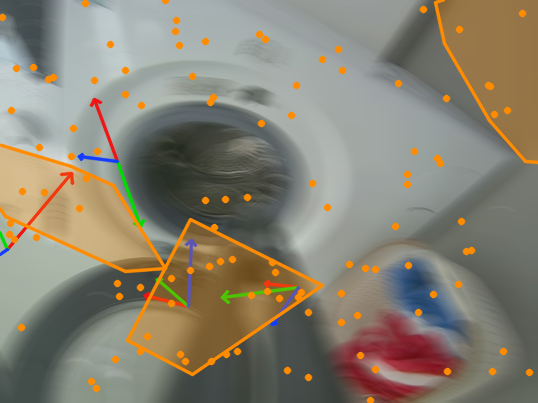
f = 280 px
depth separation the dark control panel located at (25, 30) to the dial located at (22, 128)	76 millimeters.
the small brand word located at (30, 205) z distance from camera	537 millimeters.
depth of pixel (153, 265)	602 millimeters.
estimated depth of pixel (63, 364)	452 millimeters.
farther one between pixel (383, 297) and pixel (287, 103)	Pixel (383, 297).
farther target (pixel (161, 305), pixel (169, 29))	Pixel (161, 305).
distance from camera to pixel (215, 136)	866 millimeters.
